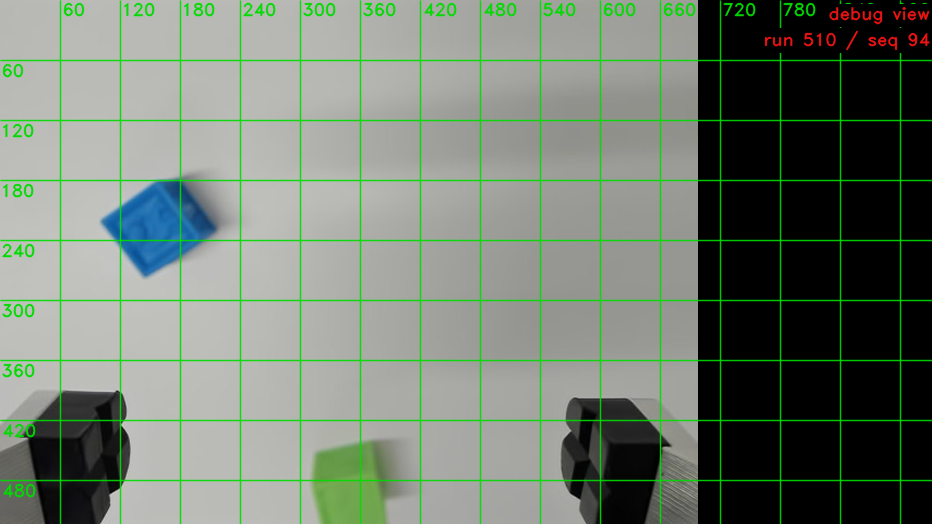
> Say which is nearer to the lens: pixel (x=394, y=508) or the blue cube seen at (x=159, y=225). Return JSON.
{"result": "blue cube seen at (x=159, y=225)"}
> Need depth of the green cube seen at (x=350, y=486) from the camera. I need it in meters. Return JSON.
{"result_m": 0.451}
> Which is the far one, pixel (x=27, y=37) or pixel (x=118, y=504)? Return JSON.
{"result": "pixel (x=118, y=504)"}
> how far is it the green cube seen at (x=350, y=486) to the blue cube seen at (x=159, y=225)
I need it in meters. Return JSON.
{"result_m": 0.256}
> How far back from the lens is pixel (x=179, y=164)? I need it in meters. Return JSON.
{"result_m": 0.458}
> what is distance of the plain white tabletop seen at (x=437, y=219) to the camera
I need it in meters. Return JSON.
{"result_m": 0.465}
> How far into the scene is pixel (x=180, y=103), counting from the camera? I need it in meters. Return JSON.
{"result_m": 0.450}
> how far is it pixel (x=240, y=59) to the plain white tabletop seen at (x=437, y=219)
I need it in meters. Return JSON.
{"result_m": 0.205}
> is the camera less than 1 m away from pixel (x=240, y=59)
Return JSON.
{"result": true}
